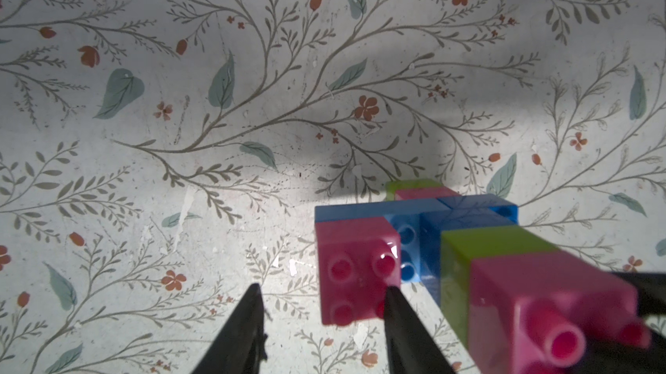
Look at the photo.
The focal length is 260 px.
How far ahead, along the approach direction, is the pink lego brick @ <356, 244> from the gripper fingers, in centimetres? 1 cm
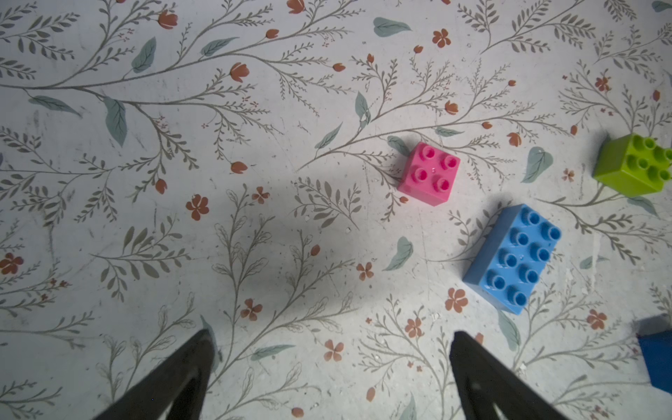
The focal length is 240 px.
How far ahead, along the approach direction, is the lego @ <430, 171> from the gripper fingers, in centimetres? 9 cm
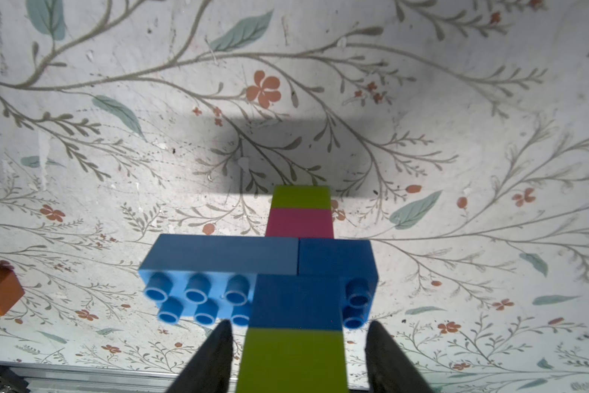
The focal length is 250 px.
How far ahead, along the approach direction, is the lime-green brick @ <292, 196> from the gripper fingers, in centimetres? 6 cm
